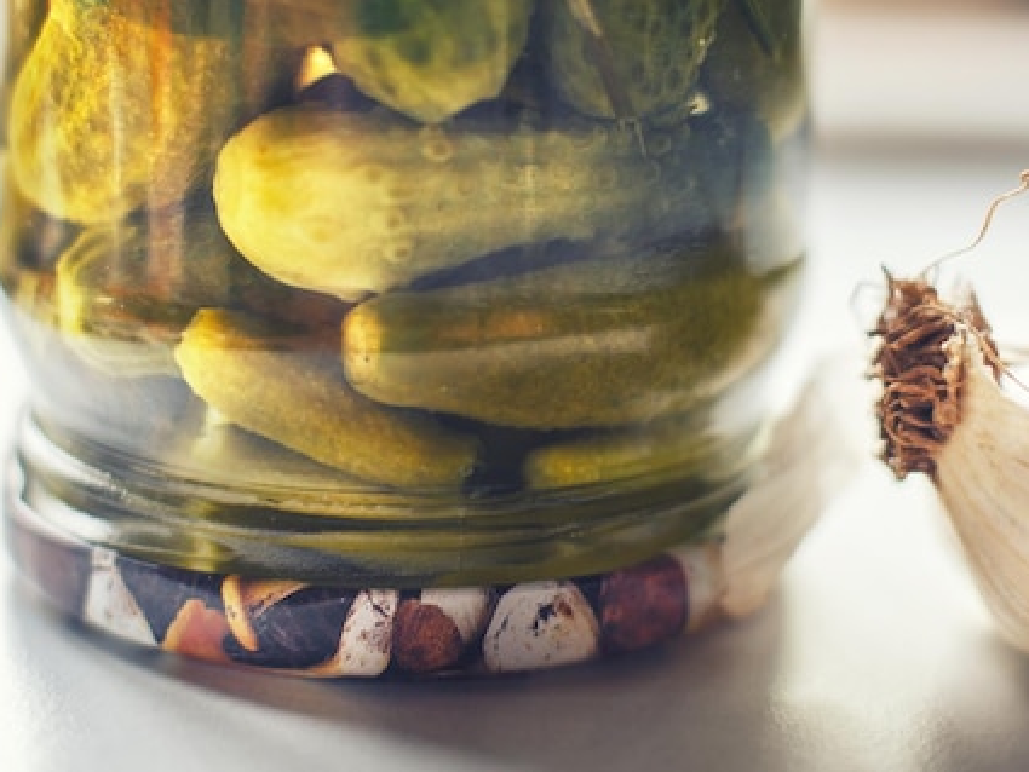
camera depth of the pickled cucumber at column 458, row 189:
30.2 centimeters
